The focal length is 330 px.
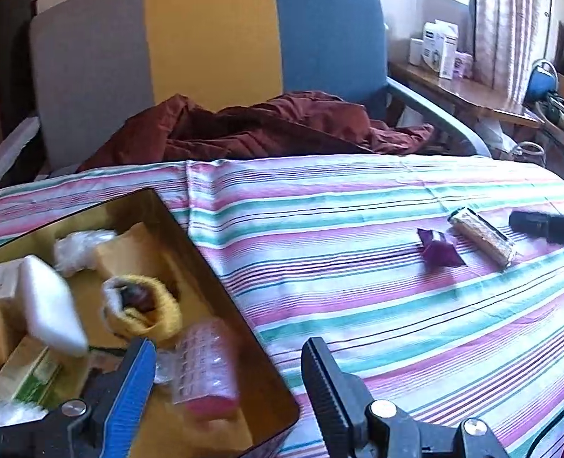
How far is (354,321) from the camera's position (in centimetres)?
28.1

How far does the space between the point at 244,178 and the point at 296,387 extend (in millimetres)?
296

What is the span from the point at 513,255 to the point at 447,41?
1.098 metres

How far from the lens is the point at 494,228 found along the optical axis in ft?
1.270

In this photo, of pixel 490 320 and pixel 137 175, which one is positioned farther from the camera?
pixel 137 175

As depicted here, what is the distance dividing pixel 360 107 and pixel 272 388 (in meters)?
0.583

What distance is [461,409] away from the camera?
0.216 meters

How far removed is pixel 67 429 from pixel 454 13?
1.804 m

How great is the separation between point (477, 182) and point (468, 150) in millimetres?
268

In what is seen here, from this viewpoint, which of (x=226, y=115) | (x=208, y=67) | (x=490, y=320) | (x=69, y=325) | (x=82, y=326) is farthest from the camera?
(x=208, y=67)

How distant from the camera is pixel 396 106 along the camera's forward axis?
131.2 cm

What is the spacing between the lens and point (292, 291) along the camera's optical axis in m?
0.300

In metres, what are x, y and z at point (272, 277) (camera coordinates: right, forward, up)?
(-0.009, 0.312, -0.046)

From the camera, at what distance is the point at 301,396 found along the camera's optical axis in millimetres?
222

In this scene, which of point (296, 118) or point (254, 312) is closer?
point (254, 312)

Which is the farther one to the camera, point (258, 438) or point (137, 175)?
point (137, 175)

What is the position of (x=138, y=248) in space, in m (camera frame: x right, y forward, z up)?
(-0.130, 0.283, -0.017)

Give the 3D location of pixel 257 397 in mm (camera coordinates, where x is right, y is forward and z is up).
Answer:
(-14, 212, -118)

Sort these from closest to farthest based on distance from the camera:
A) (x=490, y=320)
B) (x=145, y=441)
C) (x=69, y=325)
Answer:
(x=145, y=441), (x=69, y=325), (x=490, y=320)

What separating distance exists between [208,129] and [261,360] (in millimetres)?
502

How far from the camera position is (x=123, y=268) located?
0.865 feet

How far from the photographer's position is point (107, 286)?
0.214m

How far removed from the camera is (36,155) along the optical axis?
83.0cm
